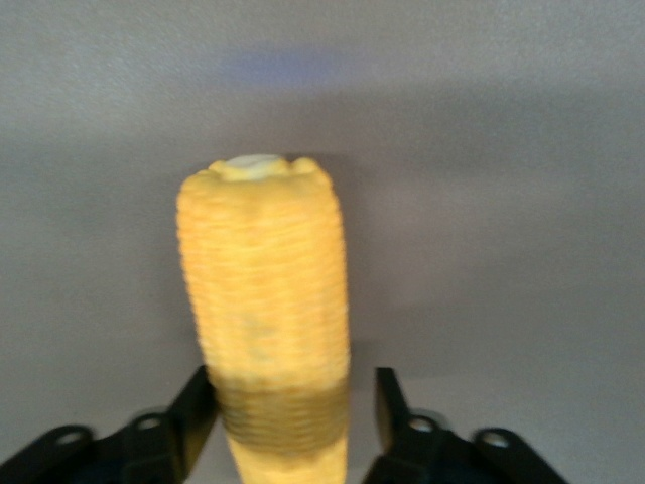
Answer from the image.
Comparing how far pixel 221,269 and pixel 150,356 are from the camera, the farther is pixel 150,356.
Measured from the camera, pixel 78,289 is 15.8 cm away.
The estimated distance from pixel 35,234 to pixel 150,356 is 6.7 cm.
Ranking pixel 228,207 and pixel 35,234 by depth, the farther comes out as pixel 35,234.
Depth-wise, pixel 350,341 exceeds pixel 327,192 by 5.3 cm.
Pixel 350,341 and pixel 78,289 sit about 11.5 cm from each other.
